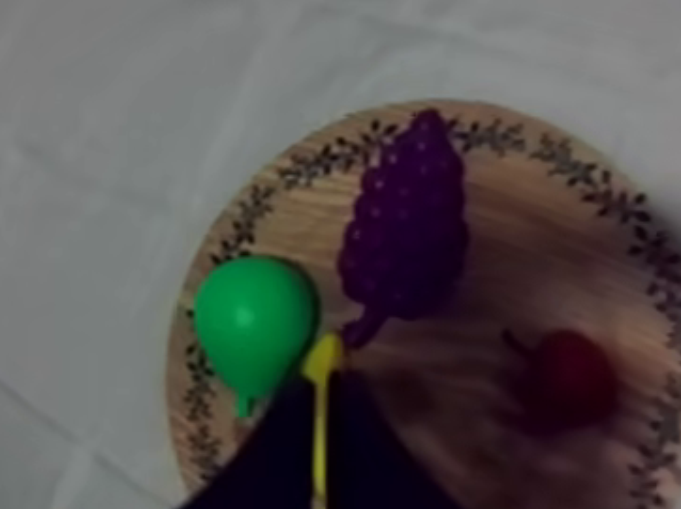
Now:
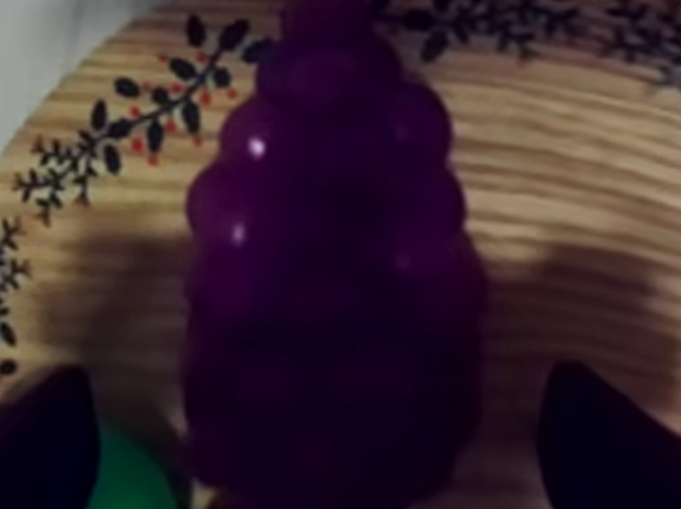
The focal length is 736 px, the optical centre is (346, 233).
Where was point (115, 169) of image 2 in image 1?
[327, 173]
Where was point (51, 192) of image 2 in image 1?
[295, 177]
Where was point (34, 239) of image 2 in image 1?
[280, 196]
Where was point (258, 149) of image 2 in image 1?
[392, 158]
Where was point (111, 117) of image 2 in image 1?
[331, 151]
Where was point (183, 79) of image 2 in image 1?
[366, 142]
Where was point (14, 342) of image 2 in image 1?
[252, 242]
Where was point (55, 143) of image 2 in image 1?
[303, 157]
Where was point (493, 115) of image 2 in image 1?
[484, 176]
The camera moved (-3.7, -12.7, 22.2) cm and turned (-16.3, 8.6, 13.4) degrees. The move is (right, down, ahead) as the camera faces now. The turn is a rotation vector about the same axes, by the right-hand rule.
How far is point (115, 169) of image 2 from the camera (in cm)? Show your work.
Same point in image 1: (327, 173)
Lens distortion: too large to triangulate
Estimated depth ≈ 17.9 cm
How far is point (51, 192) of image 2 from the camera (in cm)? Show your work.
Same point in image 1: (295, 177)
Lens distortion: too large to triangulate
Estimated depth ≈ 18.3 cm
